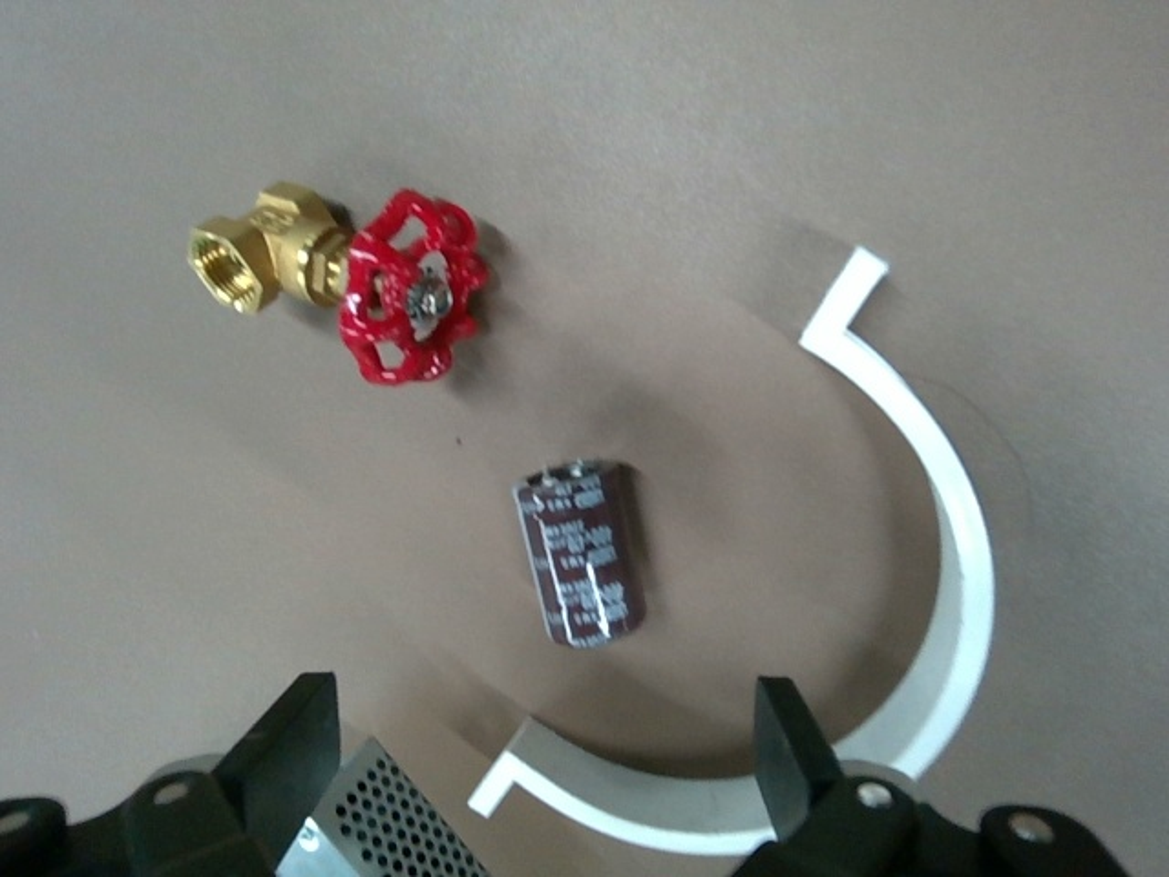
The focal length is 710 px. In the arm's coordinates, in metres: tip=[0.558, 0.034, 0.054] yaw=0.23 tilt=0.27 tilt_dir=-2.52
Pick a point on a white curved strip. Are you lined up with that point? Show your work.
White curved strip: pixel (700, 817)
Going straight down, the gripper lands at: (581, 649)
Gap right in the image ≈ 0.032 m
Gap up in the image ≈ -0.058 m
Image right, in the arm's axes = (cos(yaw), sin(yaw)) = (cos(0.23), sin(0.23)) = (0.974, 0.228)
Image up, in the arm's axes = (-sin(yaw), cos(yaw)) = (-0.228, 0.974)
Move = gap right × image right + gap up × image up = 0.032 × (0.974, 0.228) + (-0.058) × (-0.228, 0.974) = (0.044, -0.049) m
Goal = tip + move = (0.558, 0.034) + (0.044, -0.049) = (0.602, -0.015) m
Distance to move = √(0.044² + (-0.049)²) = 0.066 m
Lined up (within 0.02 m)? 0.066 ≥ 0.02, so no
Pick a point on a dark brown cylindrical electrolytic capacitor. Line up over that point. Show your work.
Dark brown cylindrical electrolytic capacitor: pixel (570, 503)
Going straight down, the gripper lands at: (581, 649)
Gap right in the image ≈ -0.003 m
Gap up in the image ≈ 0.042 m
Image right, in the arm's axes = (cos(yaw), sin(yaw)) = (cos(0.23), sin(0.23)) = (0.974, 0.228)
Image up, in the arm's axes = (-sin(yaw), cos(yaw)) = (-0.228, 0.974)
Move = gap right × image right + gap up × image up = -0.003 × (0.974, 0.228) + 0.042 × (-0.228, 0.974) = (-0.012, 0.040) m
Goal = tip + move = (0.558, 0.034) + (-0.012, 0.040) = (0.546, 0.074) m
Distance to move = √((-0.012)² + 0.040²) = 0.042 m
Lined up to begin with (within 0.02 m)? 0.042 ≥ 0.02, so no
